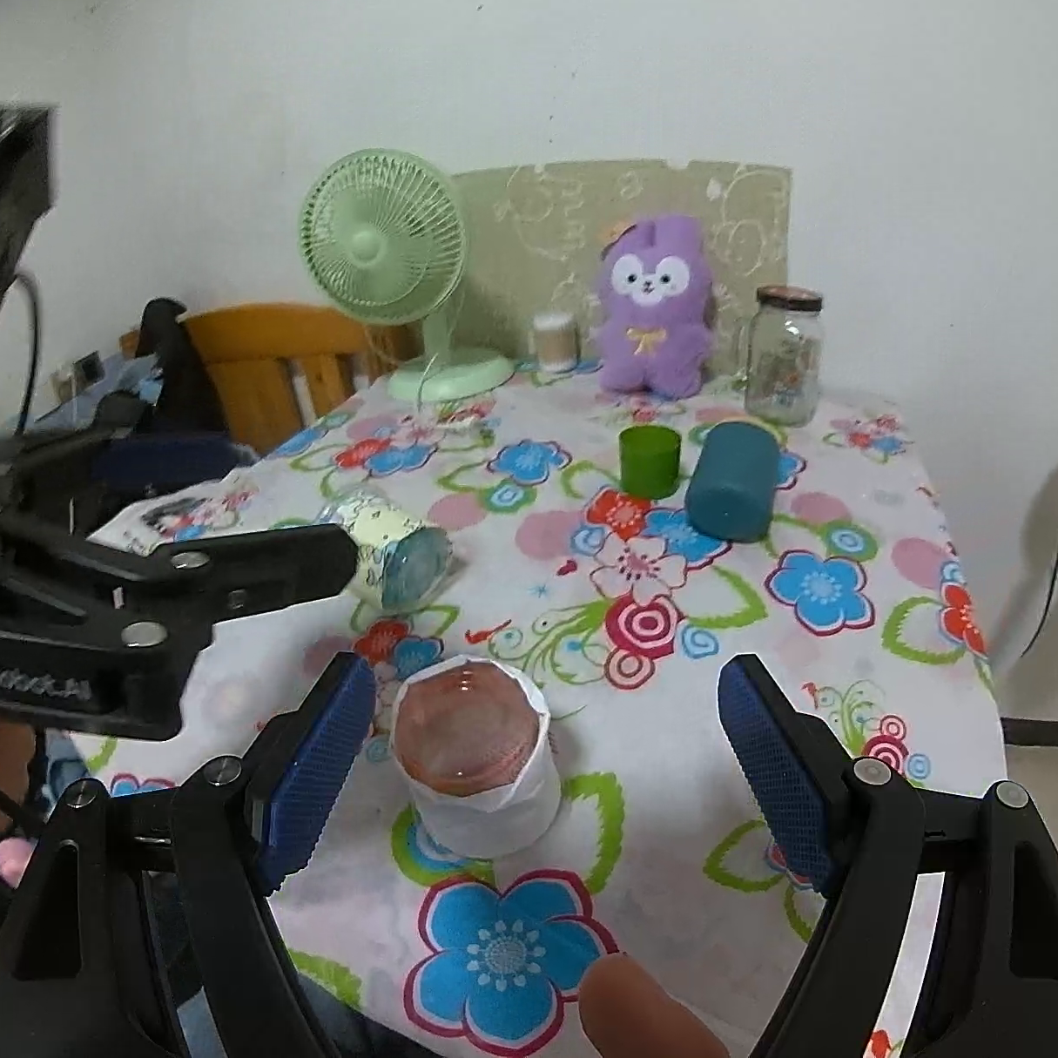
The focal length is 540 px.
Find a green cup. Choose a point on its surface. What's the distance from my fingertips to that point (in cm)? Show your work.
Where the fingertips would meet: pixel (550, 667), depth ~ 12.9 cm
Green cup: pixel (648, 450), depth ~ 41.0 cm
Forward = object depth - fingertip depth = 41.0 - 12.9 = 28.1 cm
Right of the fingertips ~ 7.8 cm
Down from the fingertips ~ -9.0 cm
Distance = sqrt(forward**2 + right**2 + down**2) = sqrt(28.1**2 + 7.8**2 + (-9.0)**2) = 30.5 cm
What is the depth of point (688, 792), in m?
0.225
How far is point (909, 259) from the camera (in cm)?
48.2
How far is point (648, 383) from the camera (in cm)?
60.6
